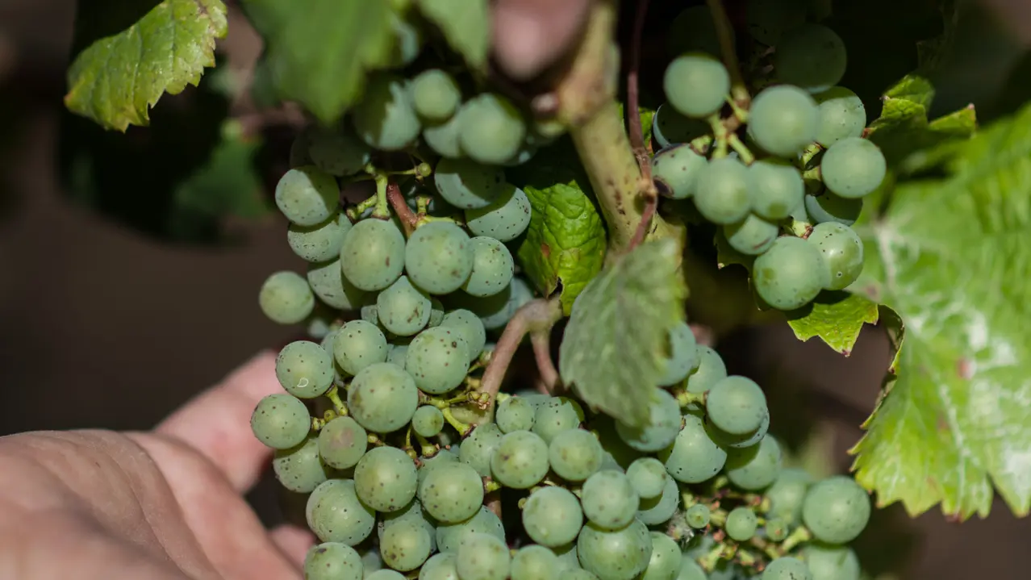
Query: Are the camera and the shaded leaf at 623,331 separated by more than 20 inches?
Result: No
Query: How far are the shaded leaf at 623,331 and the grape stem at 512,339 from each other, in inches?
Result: I'd say 1.3 inches.
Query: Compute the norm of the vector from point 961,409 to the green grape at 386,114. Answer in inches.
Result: roughly 5.4 inches
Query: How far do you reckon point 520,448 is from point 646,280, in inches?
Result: Estimated: 1.6 inches.
